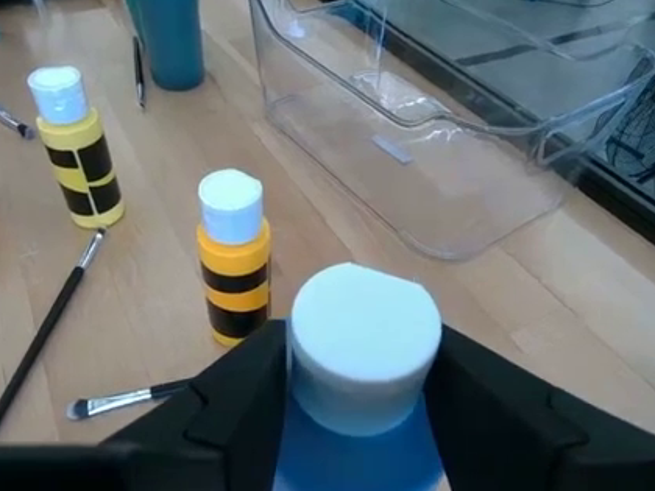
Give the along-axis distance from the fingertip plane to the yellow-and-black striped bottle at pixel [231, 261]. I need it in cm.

Approx. 11.2 cm.

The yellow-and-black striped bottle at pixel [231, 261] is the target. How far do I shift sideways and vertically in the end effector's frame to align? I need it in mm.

Go 46 mm to the left and 25 mm down.

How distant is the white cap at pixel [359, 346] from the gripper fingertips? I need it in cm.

2.1 cm.

